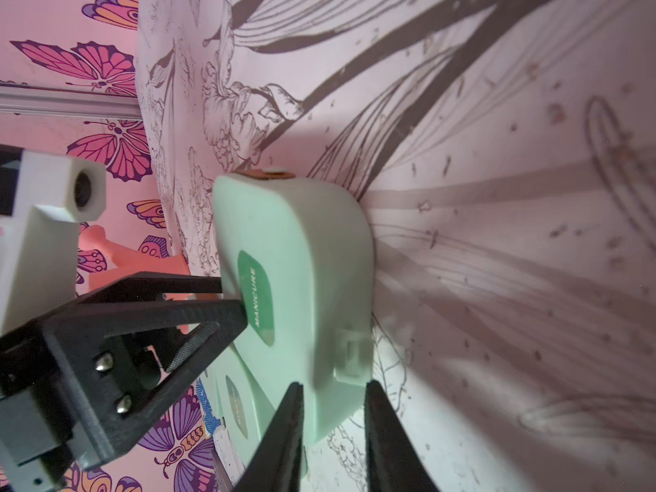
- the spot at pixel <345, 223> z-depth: 3.8 inches
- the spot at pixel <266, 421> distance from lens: 6.8 inches
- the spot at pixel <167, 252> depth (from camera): 24.3 inches
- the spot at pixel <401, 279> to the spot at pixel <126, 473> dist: 29.6 inches
